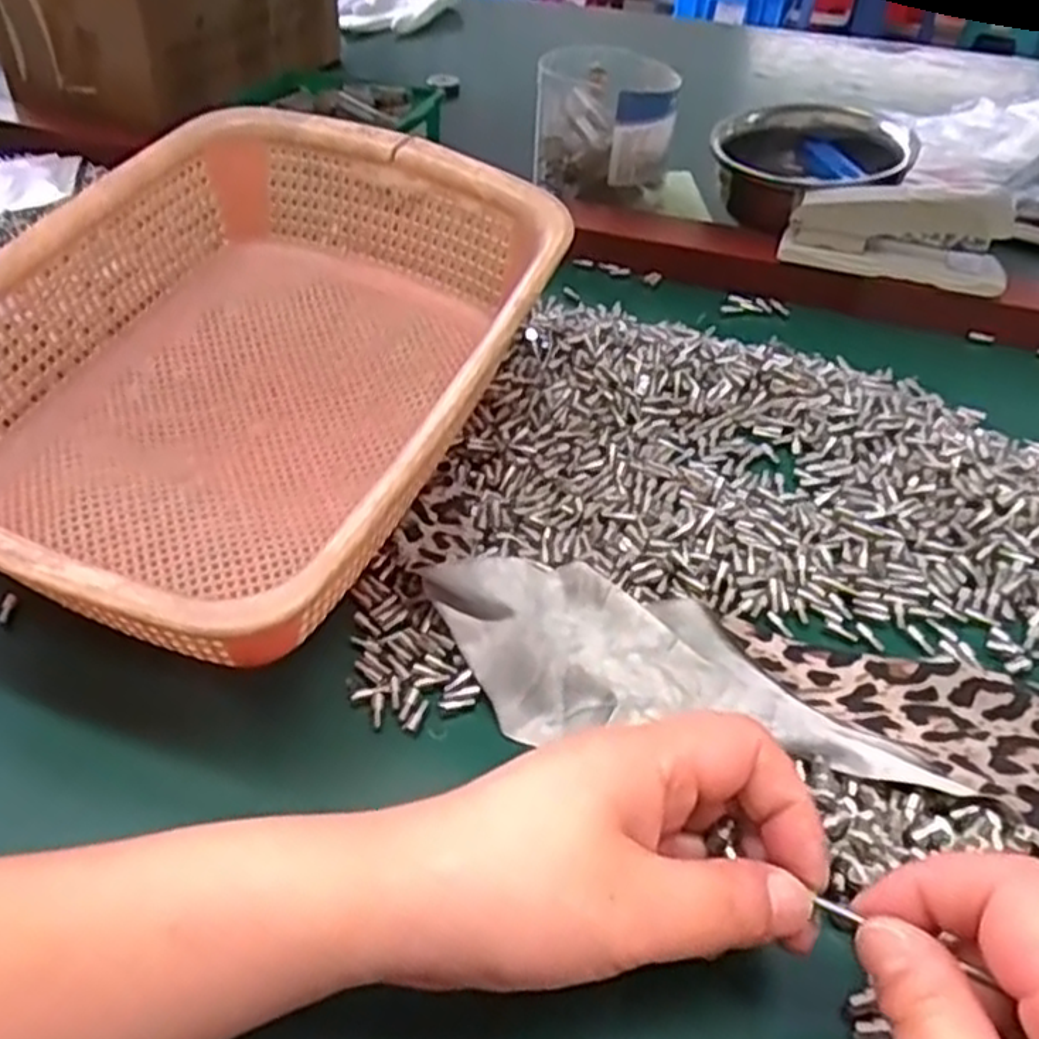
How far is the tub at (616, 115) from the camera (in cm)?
67.6
